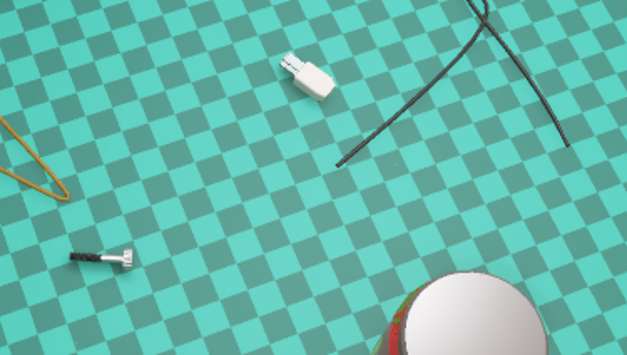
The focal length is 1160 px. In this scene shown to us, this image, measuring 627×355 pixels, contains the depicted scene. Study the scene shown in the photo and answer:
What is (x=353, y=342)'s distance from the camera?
0.749 meters

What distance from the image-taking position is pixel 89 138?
0.785 m

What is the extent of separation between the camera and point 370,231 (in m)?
0.781

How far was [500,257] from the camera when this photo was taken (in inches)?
30.92

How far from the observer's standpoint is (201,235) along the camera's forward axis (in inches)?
30.17

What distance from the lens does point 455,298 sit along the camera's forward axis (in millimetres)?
651
